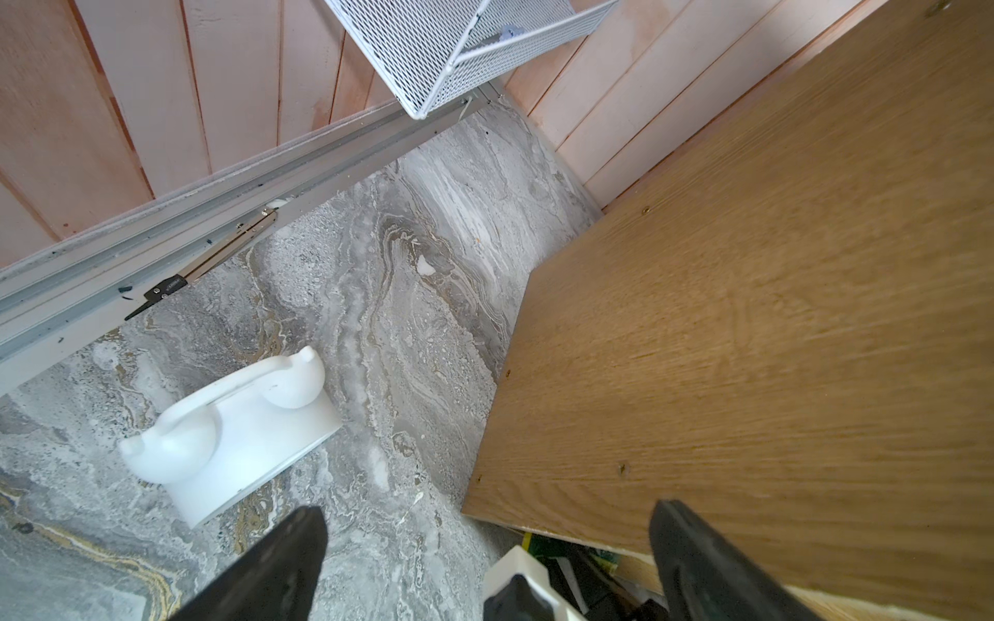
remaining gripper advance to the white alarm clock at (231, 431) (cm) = 6.3
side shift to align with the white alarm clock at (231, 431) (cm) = left 12.2
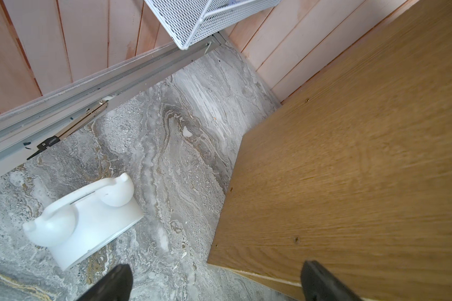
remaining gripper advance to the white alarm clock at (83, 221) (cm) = 5.9
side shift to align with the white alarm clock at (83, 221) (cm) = left 11.7
